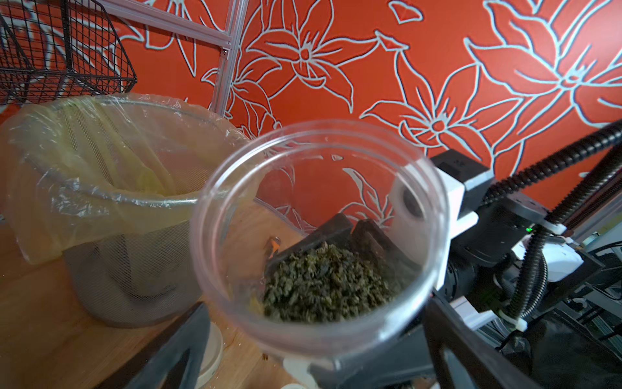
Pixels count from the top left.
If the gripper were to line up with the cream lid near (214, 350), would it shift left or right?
Left
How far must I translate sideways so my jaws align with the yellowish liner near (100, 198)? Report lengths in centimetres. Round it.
Left: 20 centimetres
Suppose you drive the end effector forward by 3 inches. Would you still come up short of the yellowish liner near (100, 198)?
Yes
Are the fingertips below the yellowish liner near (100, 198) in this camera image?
Yes
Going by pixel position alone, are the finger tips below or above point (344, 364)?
Above
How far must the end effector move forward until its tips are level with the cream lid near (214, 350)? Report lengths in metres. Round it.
About 0.12 metres
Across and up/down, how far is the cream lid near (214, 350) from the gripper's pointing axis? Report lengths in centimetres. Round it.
Left: 15 centimetres, down: 25 centimetres
